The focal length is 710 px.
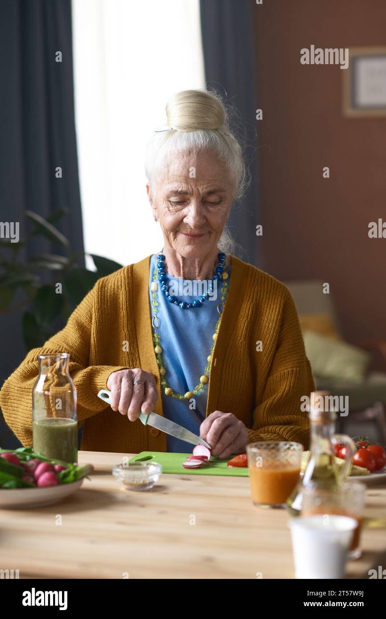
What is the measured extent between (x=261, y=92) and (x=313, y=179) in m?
0.77

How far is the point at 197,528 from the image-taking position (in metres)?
1.07

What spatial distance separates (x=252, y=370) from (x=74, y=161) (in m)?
2.24

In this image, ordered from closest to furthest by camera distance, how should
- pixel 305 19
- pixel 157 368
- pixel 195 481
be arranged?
1. pixel 195 481
2. pixel 157 368
3. pixel 305 19

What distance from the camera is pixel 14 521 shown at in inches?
43.6

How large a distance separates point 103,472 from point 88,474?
0.24 ft

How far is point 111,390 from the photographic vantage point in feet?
5.07

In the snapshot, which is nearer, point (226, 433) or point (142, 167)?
point (226, 433)

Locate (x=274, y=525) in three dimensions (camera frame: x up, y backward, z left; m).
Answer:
(-0.33, -1.08, -0.12)

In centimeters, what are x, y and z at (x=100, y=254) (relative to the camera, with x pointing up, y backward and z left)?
(32, -411, 53)

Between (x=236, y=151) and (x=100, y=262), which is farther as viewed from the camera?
(x=100, y=262)

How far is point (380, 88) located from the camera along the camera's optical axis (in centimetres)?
529

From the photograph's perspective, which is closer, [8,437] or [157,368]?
[157,368]

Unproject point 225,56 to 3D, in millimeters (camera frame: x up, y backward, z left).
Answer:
(1776, -5016, -227)

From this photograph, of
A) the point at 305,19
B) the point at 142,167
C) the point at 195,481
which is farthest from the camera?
the point at 305,19

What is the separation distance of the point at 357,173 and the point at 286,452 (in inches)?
176

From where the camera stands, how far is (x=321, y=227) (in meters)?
5.45

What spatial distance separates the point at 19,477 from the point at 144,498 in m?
0.21

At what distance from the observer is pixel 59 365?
1.36 metres

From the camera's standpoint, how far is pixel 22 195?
139 inches

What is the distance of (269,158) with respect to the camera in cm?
550

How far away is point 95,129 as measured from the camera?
4.09 m

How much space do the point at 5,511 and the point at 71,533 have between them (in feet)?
0.56
